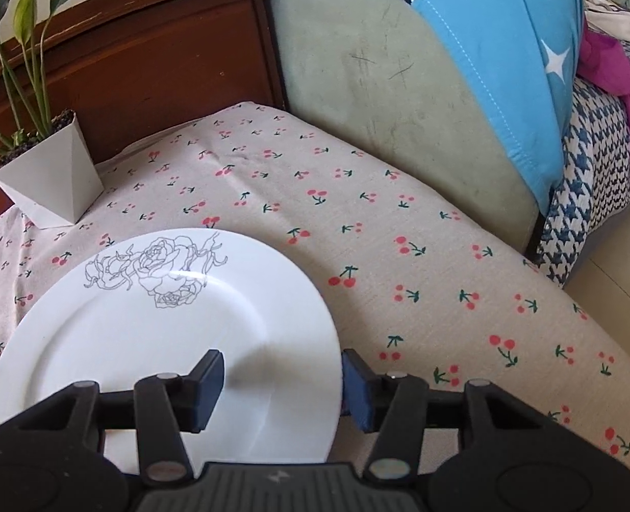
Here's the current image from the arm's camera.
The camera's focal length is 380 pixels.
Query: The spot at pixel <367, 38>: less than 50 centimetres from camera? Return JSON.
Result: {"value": true}
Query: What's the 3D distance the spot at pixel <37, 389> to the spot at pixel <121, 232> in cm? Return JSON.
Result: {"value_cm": 14}
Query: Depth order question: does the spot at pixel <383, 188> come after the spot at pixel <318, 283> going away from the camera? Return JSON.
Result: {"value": true}
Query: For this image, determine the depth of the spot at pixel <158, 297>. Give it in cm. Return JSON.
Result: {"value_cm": 20}
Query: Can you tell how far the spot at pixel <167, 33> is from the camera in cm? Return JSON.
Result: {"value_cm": 32}
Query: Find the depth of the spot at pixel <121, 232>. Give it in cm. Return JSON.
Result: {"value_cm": 27}
